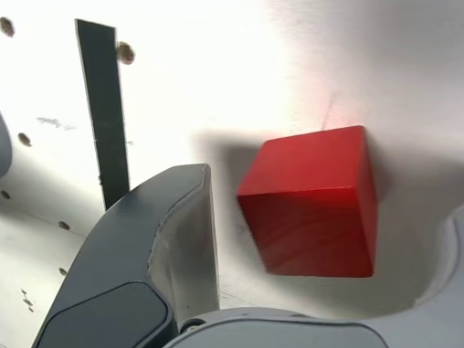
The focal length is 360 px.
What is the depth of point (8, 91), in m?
0.19
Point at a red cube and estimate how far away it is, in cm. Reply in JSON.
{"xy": [307, 191], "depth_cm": 11.1}
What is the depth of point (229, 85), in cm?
14.3
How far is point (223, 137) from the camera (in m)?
0.16
